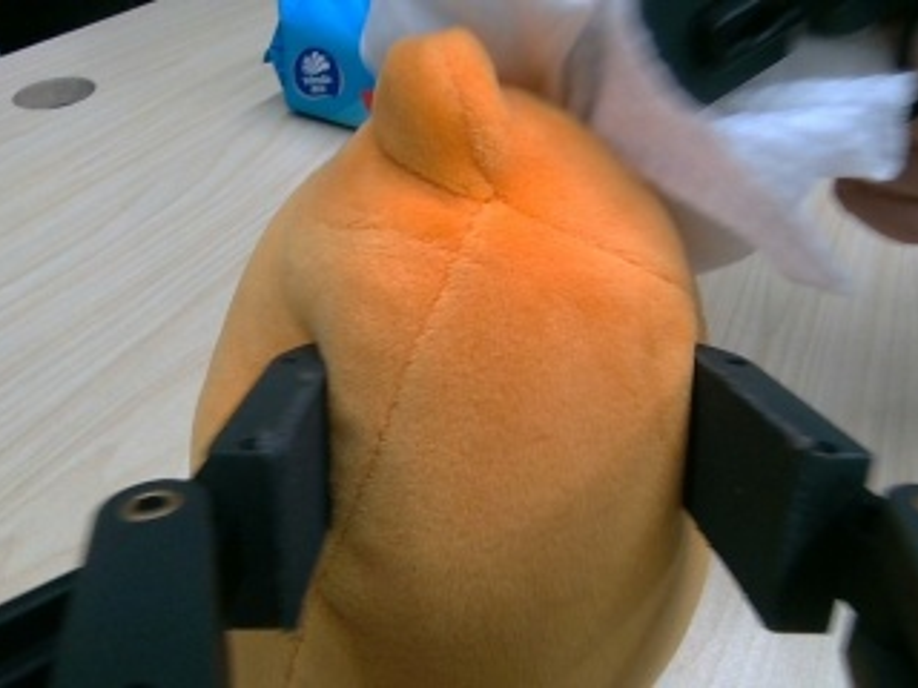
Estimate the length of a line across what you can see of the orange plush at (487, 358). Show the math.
Real size ≈ 7.8 cm
Edges: (213, 358), (689, 358)
Size in the image = 689 - 213 = 476 px
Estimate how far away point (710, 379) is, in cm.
8.6
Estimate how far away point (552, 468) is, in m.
0.083
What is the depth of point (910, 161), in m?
0.152
